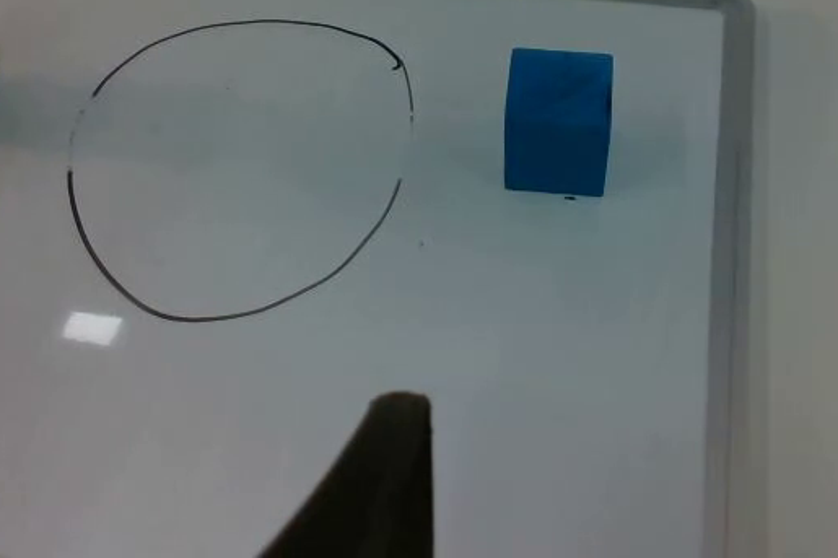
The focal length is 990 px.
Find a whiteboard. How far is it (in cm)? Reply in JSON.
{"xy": [558, 322], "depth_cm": 43.3}
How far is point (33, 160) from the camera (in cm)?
51.3
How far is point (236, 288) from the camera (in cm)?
45.3
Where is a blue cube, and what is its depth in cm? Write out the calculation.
Position in the image: (558, 95)
Edges: (553, 192), (562, 50)
Size in pixels = sqrt((562 - 553)^2 + (192 - 50)^2) = 142 px
Actual size: about 6.7 cm
Depth = focal length * actual size / size in pixels = 990 * 6.7 / 142 = 46.7 cm
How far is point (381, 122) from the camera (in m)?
0.518
